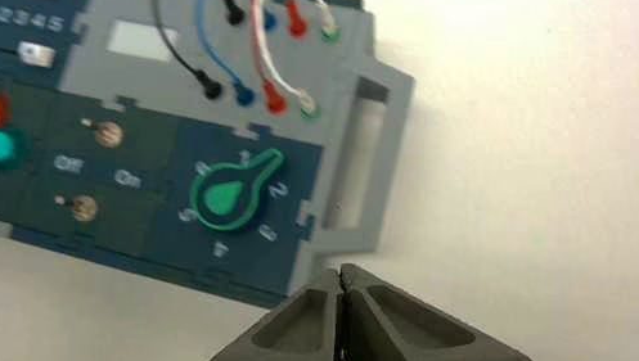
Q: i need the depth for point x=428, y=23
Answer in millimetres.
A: Point x=428, y=23 sits about 465 mm away.
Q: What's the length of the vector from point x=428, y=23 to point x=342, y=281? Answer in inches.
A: About 15.0 in, straight-line.
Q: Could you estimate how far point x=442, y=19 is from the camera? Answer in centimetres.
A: Around 46.4 cm.
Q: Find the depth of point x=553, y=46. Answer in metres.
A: 0.449 m.
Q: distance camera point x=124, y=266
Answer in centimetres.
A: Roughly 35.6 cm.
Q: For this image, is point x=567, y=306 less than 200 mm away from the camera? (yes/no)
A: No.
